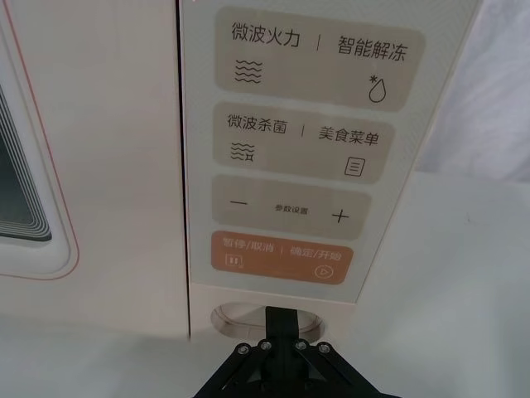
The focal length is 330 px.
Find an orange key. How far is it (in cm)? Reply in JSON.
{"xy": [281, 259], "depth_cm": 13.7}
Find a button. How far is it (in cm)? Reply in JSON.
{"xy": [248, 317], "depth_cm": 16.5}
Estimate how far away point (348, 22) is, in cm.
8.7
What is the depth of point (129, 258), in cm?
14.6
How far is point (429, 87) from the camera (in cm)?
9.5
